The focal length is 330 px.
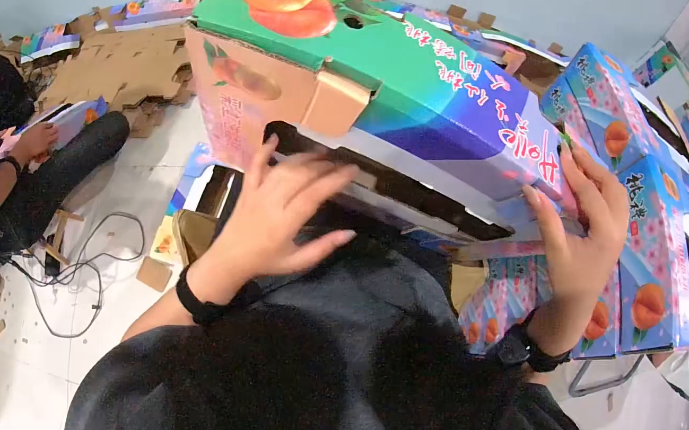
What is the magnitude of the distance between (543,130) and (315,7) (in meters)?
0.201

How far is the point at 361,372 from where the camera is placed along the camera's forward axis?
226 mm

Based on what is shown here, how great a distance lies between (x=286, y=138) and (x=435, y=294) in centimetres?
30.1

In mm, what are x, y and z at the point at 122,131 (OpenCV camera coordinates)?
(-732, -301, 883)

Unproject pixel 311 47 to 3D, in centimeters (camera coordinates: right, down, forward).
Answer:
(-1.8, -10.2, 17.8)

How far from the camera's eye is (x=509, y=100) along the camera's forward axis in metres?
0.224

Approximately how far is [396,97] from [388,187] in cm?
26.7

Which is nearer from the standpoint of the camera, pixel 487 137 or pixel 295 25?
pixel 295 25

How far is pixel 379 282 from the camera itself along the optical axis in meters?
0.420

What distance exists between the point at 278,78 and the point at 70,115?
108.0cm

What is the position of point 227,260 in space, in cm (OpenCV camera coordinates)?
(-11.3, 4.3, 29.9)

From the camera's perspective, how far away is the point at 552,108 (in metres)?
0.529

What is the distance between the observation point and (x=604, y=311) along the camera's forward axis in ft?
1.078

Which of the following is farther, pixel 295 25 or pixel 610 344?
pixel 610 344

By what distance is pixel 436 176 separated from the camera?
10.63 inches

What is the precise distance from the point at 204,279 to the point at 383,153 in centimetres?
21.1

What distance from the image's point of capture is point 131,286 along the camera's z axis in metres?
0.812

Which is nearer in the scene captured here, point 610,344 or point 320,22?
point 320,22

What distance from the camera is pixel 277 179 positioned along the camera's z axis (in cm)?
29.6

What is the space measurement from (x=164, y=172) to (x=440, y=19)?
1.229m

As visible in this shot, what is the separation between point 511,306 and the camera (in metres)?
0.579

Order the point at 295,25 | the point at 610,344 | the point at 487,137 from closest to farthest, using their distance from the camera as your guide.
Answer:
1. the point at 295,25
2. the point at 487,137
3. the point at 610,344

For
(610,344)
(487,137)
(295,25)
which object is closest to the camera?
(295,25)
